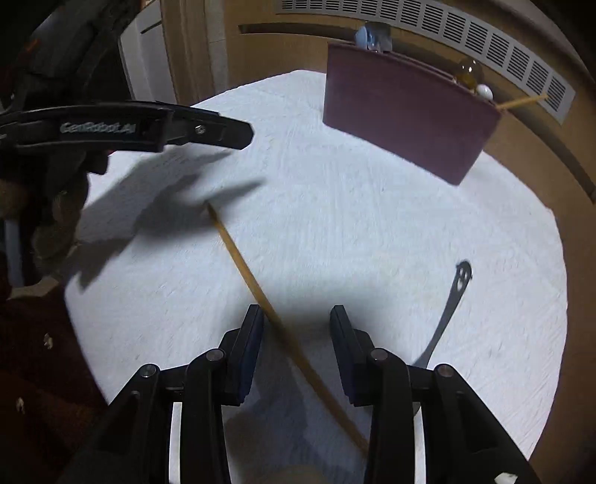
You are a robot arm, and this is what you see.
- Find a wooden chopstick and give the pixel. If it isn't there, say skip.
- (x=242, y=260)
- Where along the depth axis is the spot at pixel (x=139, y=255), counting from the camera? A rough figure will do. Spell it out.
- one hundred thirty-five millimetres
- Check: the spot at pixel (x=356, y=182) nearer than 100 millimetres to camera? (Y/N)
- N
